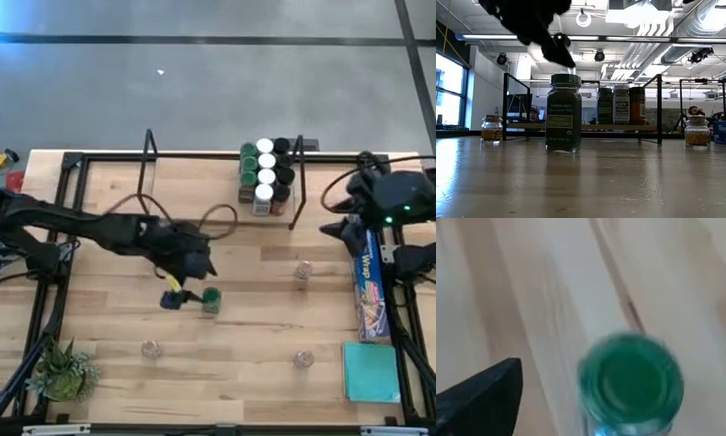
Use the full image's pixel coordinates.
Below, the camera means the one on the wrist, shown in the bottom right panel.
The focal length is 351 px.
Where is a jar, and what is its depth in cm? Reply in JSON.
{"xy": [628, 381], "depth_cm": 14.6}
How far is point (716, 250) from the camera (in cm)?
30.9
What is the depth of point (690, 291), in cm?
29.0
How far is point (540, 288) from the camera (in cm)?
28.4
